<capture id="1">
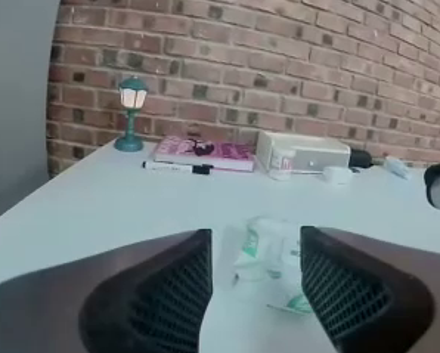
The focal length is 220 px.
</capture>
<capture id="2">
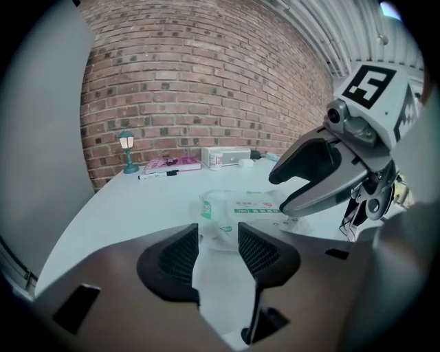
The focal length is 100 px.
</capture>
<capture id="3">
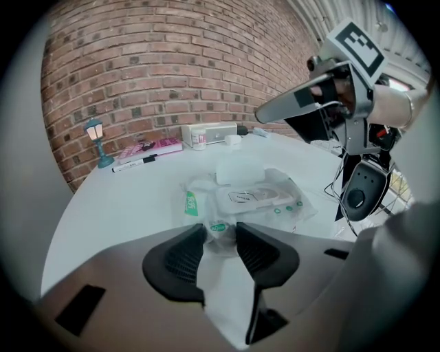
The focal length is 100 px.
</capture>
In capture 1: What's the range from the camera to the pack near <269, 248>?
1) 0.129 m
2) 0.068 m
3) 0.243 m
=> 3
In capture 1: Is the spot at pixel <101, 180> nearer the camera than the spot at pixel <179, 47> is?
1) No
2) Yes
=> 2
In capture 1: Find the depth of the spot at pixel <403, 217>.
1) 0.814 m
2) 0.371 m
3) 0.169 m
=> 2
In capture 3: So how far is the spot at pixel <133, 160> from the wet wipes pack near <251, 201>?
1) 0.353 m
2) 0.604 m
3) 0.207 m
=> 1
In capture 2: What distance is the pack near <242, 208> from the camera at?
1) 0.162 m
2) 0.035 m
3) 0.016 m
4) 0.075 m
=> 1
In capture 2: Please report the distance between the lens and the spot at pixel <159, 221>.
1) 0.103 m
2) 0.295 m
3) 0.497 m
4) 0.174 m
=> 4
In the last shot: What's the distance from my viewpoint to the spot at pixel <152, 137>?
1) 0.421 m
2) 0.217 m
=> 1
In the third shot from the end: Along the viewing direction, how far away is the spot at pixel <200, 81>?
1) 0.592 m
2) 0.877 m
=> 1
